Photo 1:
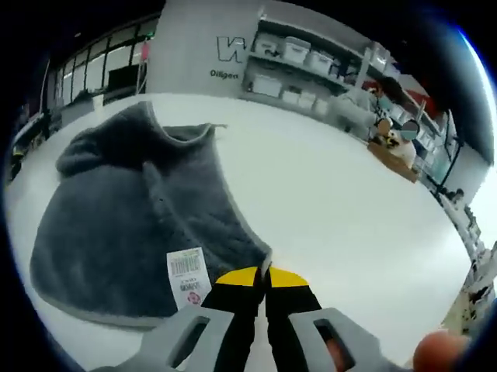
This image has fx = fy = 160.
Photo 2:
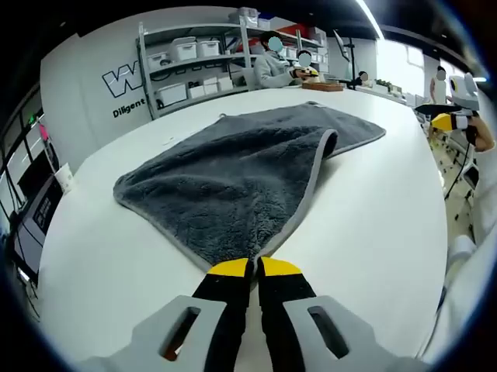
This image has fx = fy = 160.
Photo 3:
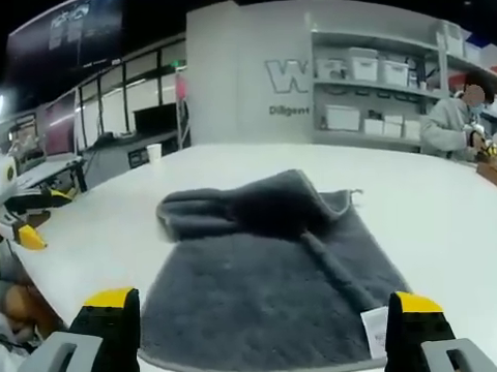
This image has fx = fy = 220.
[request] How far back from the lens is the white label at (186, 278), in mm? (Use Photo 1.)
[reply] 98 mm.
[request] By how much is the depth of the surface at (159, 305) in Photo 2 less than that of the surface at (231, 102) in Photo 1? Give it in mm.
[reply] 717 mm.
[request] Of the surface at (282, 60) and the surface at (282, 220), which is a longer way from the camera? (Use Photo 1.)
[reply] The surface at (282, 60).
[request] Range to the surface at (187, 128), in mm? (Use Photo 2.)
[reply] 454 mm.
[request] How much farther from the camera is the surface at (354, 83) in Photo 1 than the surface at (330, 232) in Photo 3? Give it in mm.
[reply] 1599 mm.
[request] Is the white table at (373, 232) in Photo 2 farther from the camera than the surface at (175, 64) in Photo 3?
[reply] Nope.
